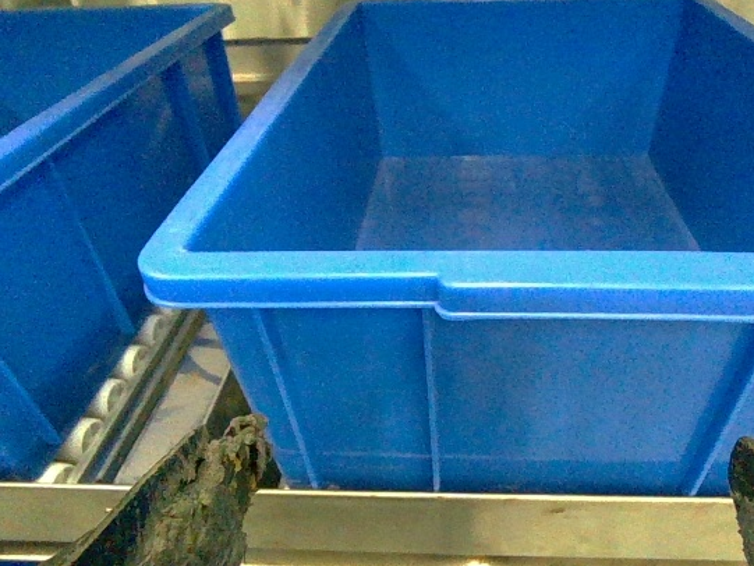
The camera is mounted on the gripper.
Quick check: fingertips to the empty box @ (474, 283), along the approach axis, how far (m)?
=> About 0.092 m along the axis.
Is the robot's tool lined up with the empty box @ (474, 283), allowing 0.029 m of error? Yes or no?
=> yes
